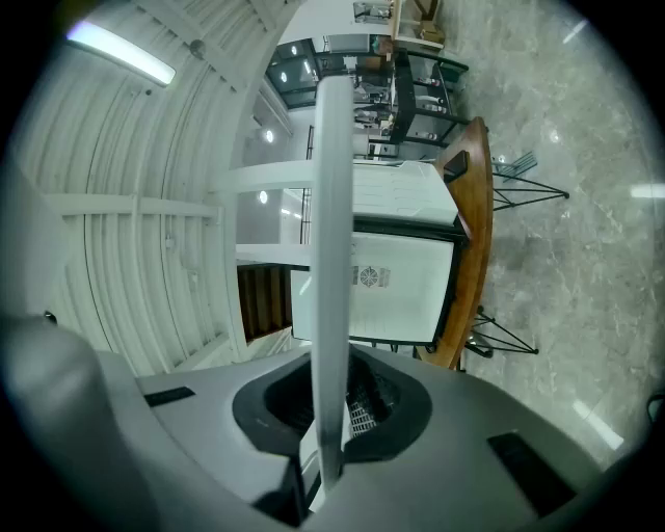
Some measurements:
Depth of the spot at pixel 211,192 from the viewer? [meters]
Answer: About 1.502 meters.
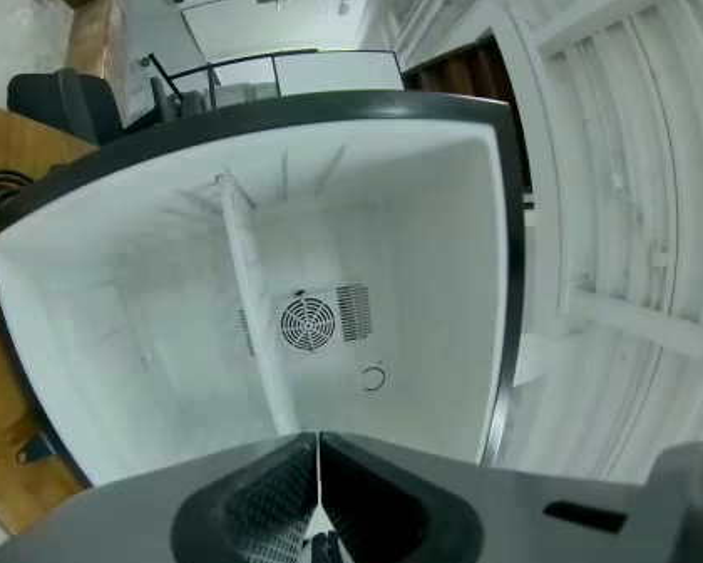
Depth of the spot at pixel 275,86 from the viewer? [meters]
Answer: About 1.379 meters.
